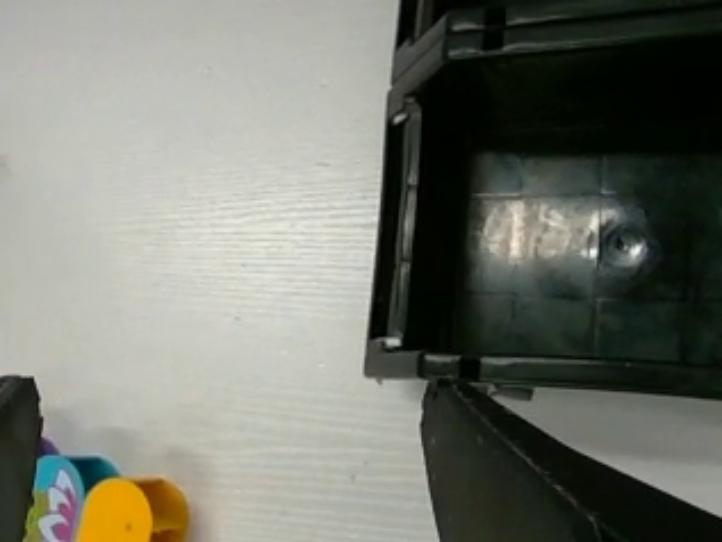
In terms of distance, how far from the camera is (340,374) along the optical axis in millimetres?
394

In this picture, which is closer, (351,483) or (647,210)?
(647,210)

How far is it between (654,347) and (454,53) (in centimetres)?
13.2

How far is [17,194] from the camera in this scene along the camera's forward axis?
1.559 feet

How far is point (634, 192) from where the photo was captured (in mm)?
362

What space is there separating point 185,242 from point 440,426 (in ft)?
1.02

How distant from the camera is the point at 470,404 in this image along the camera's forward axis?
0.426 feet

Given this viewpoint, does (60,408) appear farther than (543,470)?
Yes

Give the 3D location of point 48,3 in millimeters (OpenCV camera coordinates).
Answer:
(-177, -153, 492)

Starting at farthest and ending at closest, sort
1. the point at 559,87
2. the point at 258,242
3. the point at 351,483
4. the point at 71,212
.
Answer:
the point at 71,212 > the point at 258,242 > the point at 351,483 > the point at 559,87

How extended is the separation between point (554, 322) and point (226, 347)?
0.15 metres

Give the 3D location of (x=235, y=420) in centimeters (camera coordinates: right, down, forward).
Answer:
(-5.7, 6.8, 40.7)

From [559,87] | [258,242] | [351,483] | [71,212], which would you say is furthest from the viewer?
[71,212]

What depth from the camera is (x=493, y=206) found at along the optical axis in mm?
380

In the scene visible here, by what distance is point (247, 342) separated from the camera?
0.41 metres

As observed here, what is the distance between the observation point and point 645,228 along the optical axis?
14.11 inches

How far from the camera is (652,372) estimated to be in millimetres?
278

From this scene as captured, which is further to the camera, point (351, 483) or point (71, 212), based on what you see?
point (71, 212)

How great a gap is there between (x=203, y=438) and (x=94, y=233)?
124 millimetres

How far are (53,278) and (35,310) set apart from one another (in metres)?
0.02

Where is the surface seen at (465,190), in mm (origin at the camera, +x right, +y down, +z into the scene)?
(42, -33, 383)

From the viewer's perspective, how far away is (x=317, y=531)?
38.5 centimetres

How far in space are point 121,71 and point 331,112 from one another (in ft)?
0.41
